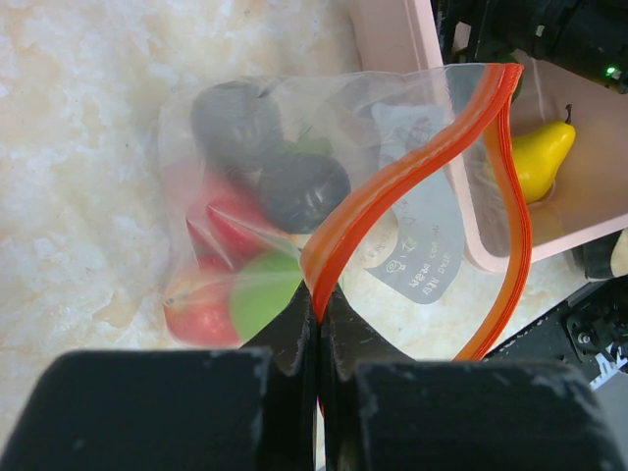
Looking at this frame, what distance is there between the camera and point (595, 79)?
9.90 inches

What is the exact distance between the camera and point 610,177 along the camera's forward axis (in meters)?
0.339

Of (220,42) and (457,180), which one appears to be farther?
(220,42)

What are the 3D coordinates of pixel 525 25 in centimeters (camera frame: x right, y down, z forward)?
(14.6, -14.9, 26.7)

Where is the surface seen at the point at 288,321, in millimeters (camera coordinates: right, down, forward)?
(-8, 22, 99)

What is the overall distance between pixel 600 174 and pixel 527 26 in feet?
0.546

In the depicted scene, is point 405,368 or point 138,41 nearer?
point 405,368

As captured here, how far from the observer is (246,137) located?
33.6cm

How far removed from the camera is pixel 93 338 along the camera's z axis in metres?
0.330

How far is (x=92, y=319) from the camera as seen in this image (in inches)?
12.96

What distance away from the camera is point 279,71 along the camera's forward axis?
364 mm

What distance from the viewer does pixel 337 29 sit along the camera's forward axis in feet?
1.236

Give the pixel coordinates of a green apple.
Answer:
(263, 299)

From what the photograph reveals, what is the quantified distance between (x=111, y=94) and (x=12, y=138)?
0.084 metres

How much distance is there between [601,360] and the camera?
49.4cm

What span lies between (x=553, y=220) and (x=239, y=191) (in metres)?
0.262

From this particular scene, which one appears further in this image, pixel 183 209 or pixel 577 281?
pixel 577 281

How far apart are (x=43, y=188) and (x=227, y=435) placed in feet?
1.194

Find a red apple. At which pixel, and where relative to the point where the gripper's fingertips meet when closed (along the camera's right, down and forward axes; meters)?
(235, 221), offset (-0.067, -0.031, 0.156)
